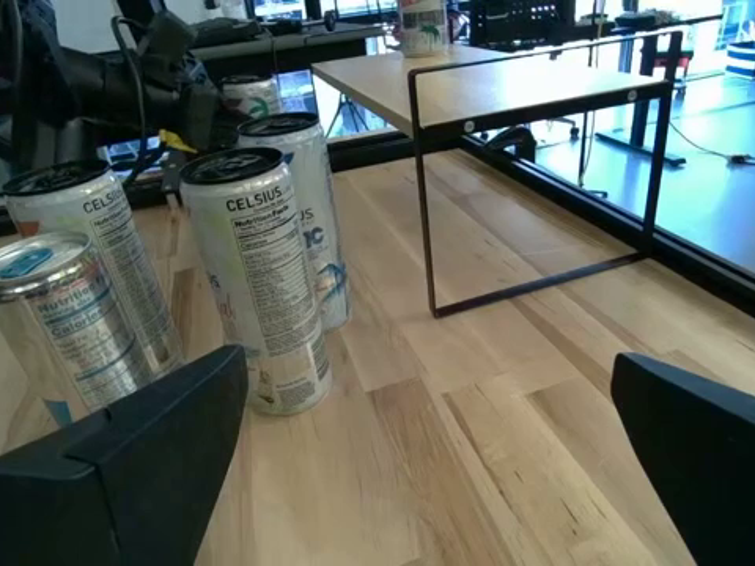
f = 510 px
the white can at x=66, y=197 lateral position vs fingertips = left: 7.1 inches
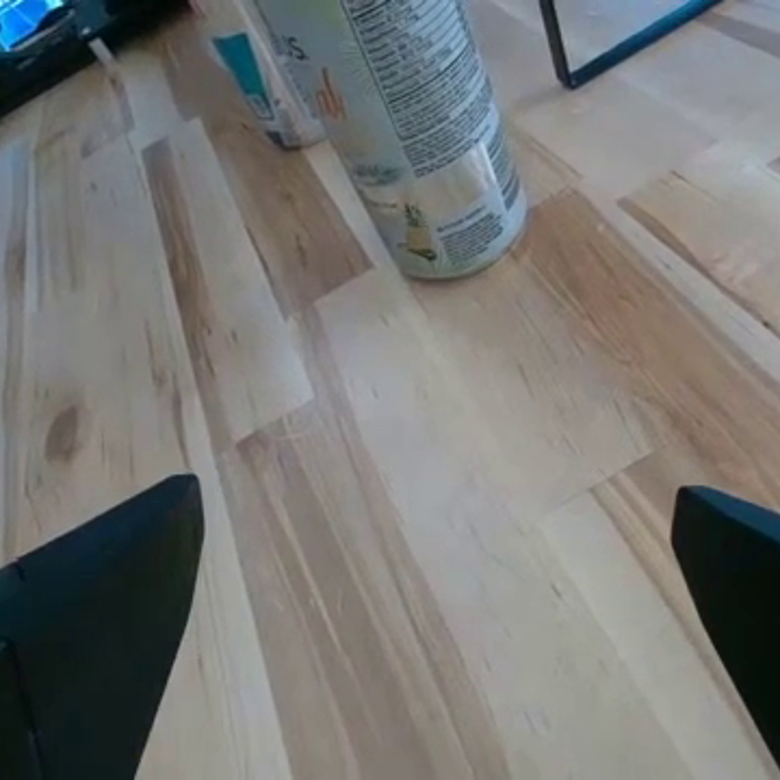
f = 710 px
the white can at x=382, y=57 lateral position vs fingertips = left: 0.5 inches
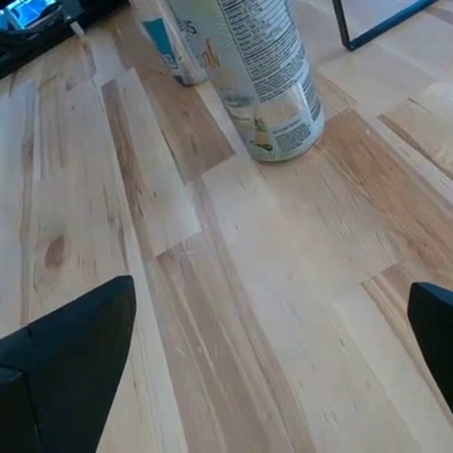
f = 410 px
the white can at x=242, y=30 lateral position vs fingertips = left: 0.4 inches
